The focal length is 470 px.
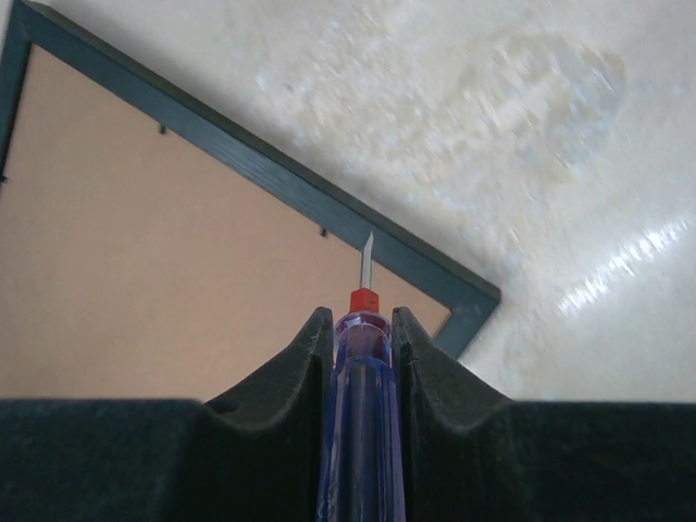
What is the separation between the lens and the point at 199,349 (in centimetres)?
32.8

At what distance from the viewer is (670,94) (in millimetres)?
225

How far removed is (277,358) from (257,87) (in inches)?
8.91

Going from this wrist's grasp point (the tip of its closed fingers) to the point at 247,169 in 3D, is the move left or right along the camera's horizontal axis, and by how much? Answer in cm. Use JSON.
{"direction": "left", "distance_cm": 6.3}

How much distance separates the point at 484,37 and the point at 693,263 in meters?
0.162

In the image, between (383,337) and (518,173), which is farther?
(518,173)

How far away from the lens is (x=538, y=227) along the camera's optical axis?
0.844 feet

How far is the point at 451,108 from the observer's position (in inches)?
10.07

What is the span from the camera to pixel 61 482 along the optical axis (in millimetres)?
31

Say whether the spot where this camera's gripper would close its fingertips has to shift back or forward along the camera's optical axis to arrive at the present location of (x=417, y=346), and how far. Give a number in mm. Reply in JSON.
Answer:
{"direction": "back", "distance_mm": 42}

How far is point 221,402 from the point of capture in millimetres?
76

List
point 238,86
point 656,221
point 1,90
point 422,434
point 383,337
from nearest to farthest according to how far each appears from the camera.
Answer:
point 422,434 → point 383,337 → point 656,221 → point 238,86 → point 1,90

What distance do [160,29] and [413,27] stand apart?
0.158 meters

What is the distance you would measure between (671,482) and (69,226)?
0.374 metres

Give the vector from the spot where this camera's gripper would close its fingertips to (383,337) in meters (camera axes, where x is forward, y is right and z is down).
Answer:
(-0.017, 0.005, 0.004)

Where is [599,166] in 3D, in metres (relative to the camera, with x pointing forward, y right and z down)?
(0.241, 0.132, -0.049)

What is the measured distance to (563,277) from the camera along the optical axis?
26.0 cm

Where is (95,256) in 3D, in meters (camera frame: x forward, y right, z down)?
(0.334, -0.175, -0.003)

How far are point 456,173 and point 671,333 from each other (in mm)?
149

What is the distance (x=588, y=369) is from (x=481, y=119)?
157 millimetres

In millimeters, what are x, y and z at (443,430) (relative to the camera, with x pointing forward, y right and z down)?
(60, 12, 22)

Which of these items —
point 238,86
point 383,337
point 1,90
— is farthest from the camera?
point 1,90

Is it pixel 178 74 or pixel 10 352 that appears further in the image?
pixel 10 352

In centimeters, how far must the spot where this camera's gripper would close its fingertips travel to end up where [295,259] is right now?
14.5

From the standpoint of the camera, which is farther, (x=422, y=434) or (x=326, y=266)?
(x=326, y=266)

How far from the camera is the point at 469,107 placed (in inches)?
9.96

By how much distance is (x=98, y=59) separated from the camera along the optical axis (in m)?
0.288
